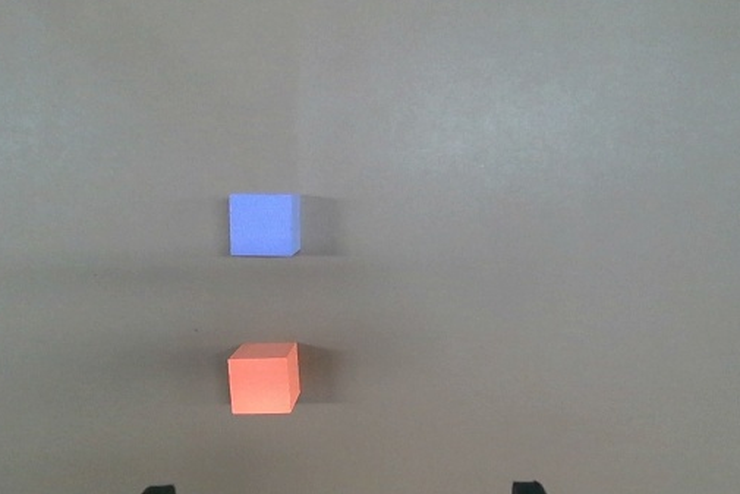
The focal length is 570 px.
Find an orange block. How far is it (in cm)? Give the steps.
Pixel: (264, 368)
Opposite edges: (264, 343), (264, 414)
Span in the image = 414 - 343 = 71 px
Physical span: about 7.6 cm
Depth = focal length * physical span / span in the image = 570 * 7.6 / 71 = 61.0 cm
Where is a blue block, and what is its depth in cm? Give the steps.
Pixel: (264, 219)
Opposite edges: (230, 225), (299, 225)
Span in the image = 299 - 230 = 69 px
Physical span: about 6.6 cm
Depth = focal length * physical span / span in the image = 570 * 6.6 / 69 = 54.5 cm
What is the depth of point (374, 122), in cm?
58.9
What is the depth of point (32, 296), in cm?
63.0
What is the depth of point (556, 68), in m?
0.575
